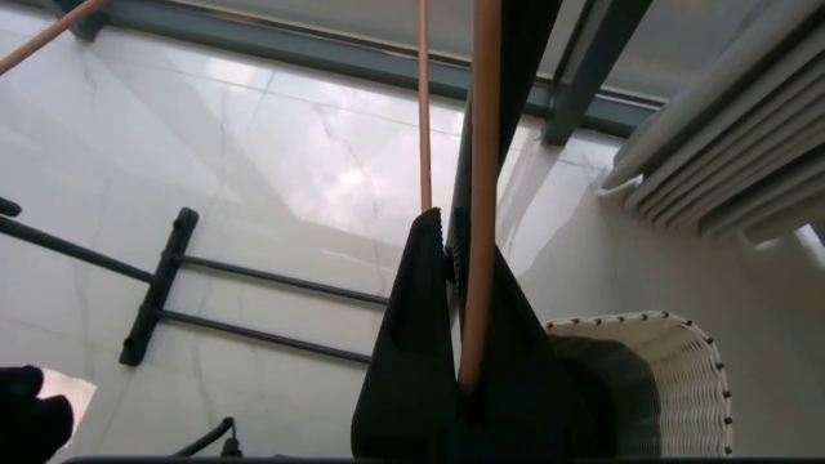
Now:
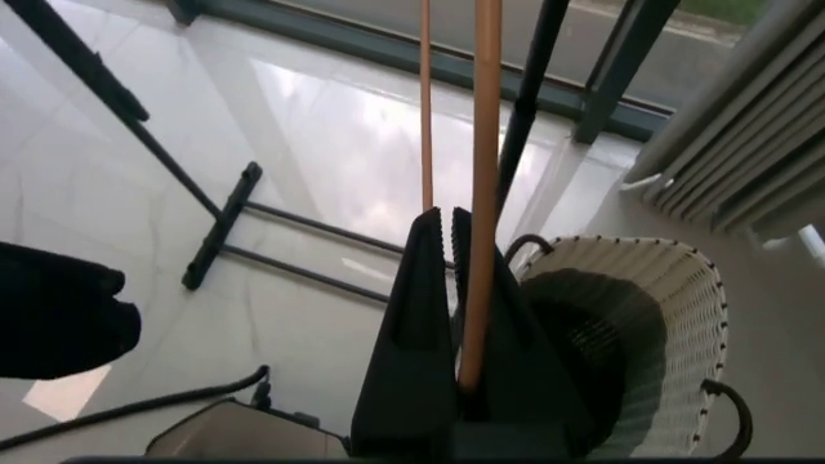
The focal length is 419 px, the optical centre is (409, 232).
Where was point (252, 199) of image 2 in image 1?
[189, 252]
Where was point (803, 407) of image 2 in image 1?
[802, 425]
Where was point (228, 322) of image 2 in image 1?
[181, 399]
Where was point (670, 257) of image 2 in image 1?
[661, 326]
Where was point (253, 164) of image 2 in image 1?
[185, 210]
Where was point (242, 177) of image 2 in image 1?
[175, 228]
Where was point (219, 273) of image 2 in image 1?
[163, 343]
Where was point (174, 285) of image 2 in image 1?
[113, 363]
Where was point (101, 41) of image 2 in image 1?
out of view
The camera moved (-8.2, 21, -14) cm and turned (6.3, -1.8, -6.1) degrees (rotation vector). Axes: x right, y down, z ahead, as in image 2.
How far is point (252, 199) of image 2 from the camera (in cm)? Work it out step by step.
In image 1: (189, 252)
Lens distortion: small
Corrected for the turn = (189, 252) rotated by (-6.3, 1.8, 6.1) degrees = (200, 275)
Shift in y = 275 - 199 = 76 px
Pixels from centre = 275 - 232 = 43 px
Depth = (focal length * move down - pixels from centre * move ahead) / shift = (419 * 21 - 43 * (-14)) / 76 = (8799 - (-602)) / 76 = 9401 / 76 = 123.7 cm
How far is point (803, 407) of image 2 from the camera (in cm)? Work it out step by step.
In image 1: (802, 425)
Lens distortion: too large to triangulate
Estimated depth ~ 99.6 cm
